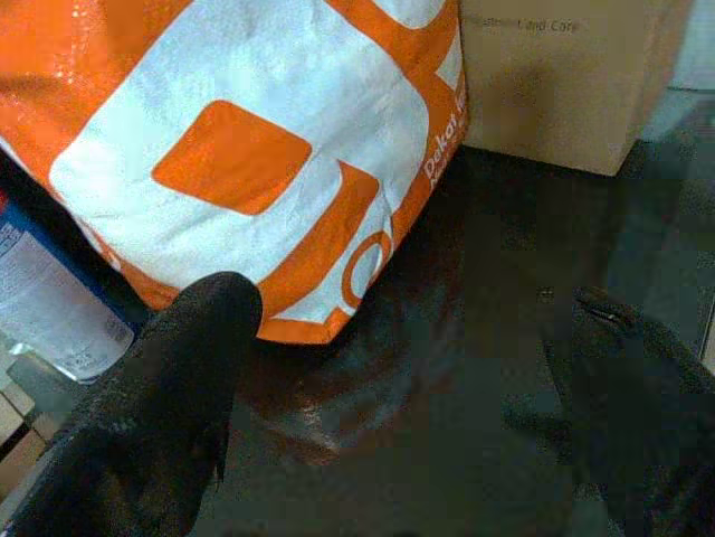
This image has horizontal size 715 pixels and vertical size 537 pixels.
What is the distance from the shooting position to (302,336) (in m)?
0.315

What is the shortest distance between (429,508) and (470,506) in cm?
2.4

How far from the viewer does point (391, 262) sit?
380mm

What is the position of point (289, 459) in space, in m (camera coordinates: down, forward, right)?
(0.130, 0.307, -0.048)

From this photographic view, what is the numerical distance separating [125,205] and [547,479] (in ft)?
0.893

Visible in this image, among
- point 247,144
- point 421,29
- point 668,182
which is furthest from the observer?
point 668,182

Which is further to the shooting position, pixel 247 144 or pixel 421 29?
pixel 421 29

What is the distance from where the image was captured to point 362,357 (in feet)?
1.107

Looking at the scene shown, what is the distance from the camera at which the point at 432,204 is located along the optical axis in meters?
0.407

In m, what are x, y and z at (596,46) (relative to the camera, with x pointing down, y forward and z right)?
(-0.156, 0.319, 0.166)

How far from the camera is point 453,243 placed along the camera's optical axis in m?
0.378

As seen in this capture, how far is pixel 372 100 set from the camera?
0.868ft

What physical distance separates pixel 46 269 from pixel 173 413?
0.287 meters

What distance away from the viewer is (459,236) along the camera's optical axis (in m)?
0.380

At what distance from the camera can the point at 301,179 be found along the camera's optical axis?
0.248m

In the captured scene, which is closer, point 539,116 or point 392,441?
point 392,441

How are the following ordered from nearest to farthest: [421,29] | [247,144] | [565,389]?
1. [565,389]
2. [247,144]
3. [421,29]

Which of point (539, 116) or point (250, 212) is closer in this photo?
point (250, 212)

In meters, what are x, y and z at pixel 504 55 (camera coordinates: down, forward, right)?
(-0.169, 0.362, 0.115)

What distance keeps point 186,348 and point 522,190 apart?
1.228ft

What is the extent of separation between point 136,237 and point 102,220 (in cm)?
1.8

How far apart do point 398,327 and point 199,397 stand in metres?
0.280

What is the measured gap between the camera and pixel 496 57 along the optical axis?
367 mm
